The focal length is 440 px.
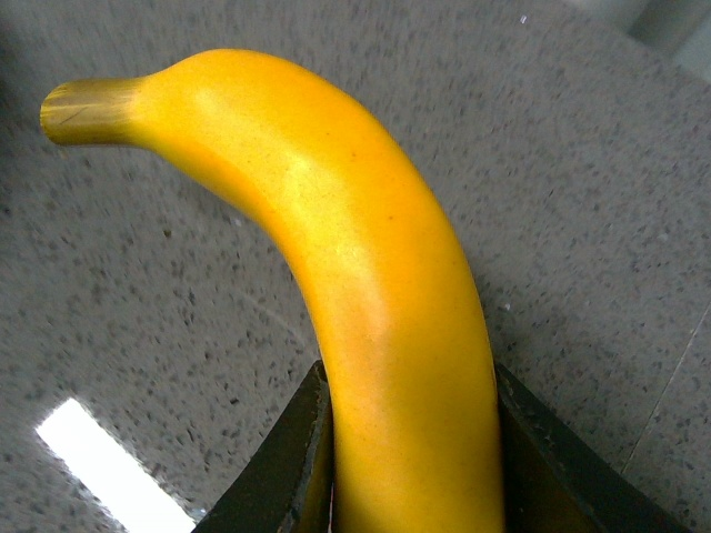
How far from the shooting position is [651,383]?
0.152 meters

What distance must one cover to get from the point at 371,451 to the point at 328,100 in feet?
0.219

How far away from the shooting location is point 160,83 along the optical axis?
9.5cm

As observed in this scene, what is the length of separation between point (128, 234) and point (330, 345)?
0.120 meters

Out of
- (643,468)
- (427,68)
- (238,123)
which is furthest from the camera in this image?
(427,68)

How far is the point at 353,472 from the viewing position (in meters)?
0.077

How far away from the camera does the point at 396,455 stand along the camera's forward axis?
0.239 ft

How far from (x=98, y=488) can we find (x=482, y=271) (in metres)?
0.145

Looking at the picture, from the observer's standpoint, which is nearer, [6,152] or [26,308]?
[26,308]

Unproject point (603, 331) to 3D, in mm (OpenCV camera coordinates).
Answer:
(90, 22, 159)

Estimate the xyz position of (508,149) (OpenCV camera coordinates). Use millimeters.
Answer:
(65, -52, 189)

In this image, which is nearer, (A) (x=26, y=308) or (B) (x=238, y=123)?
(B) (x=238, y=123)

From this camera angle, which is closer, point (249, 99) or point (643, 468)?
point (249, 99)

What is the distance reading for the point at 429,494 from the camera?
0.235ft

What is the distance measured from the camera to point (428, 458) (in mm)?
72

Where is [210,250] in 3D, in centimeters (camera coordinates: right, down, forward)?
(-5.4, -0.8, 16.3)

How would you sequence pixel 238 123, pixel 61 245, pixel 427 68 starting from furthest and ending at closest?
pixel 427 68
pixel 61 245
pixel 238 123

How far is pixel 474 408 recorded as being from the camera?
0.077 m

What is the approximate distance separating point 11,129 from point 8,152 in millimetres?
12

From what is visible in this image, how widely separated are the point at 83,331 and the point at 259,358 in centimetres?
6.1

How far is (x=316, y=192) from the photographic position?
0.266 ft

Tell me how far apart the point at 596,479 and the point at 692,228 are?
0.527 ft

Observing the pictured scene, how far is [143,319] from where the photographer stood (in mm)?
152
